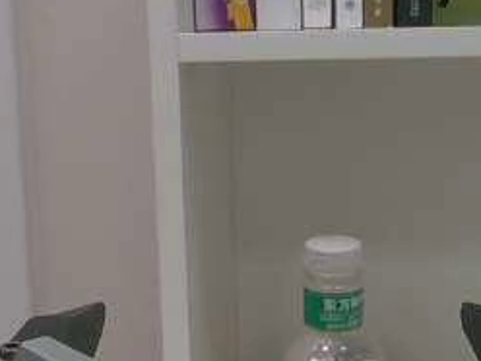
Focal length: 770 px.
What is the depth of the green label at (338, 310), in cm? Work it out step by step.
Physical size ≈ 3.7 cm
Opposite edges: (305, 310), (361, 310)
Size in the image = 361 - 305 = 56 px
Distance = focal length · physical size / size in the image = 770 · 3.7 / 56 = 50.9 cm
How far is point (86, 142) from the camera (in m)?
0.743
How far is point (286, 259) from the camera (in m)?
0.728
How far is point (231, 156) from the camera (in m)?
0.712
